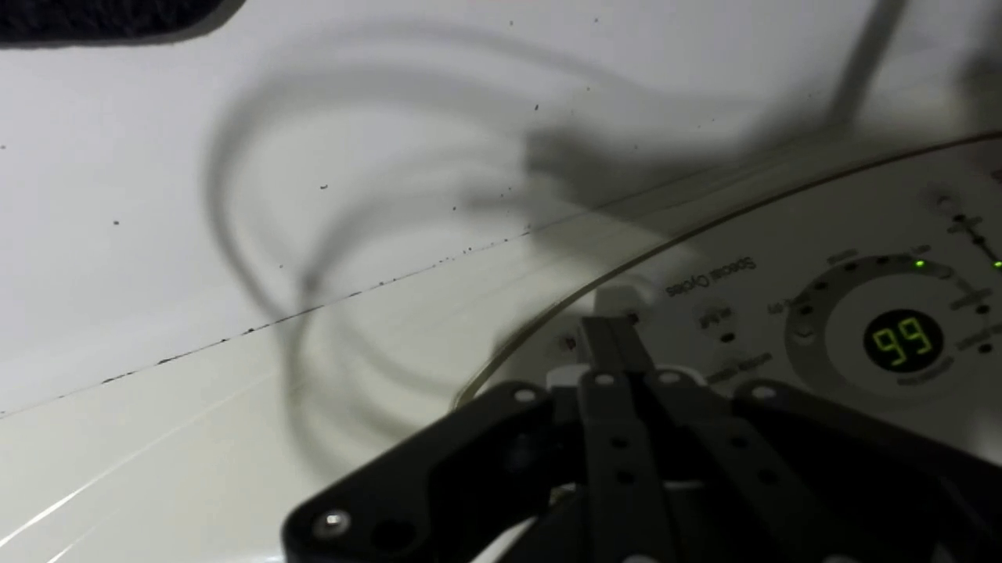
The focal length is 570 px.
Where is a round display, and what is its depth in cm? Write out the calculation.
Location: (902, 337)
Endpoints: (863, 344), (943, 336)
Apparent size = √((943 - 863)² + (344 - 336)²) = 80 px
Real size ≈ 3.4 cm
Distance = focal length · real size / apparent size = 570 · 3.4 / 80 = 24.2 cm
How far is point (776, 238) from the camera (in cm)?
25.3
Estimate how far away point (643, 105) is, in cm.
23.8
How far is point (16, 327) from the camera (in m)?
0.201
